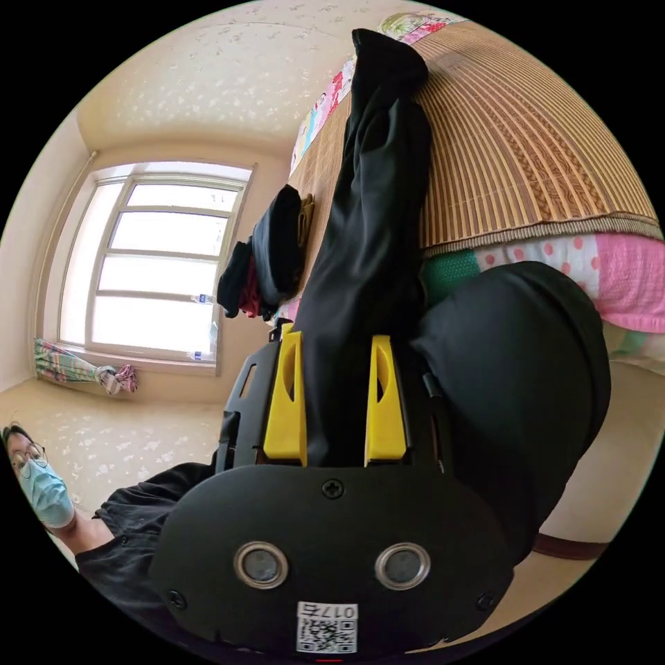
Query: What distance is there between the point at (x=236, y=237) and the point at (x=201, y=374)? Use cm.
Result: Around 120.5cm.
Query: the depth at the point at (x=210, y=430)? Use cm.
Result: Around 108.2cm.
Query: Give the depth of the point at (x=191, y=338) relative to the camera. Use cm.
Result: Around 146.2cm.
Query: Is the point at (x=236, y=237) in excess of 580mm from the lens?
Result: Yes.
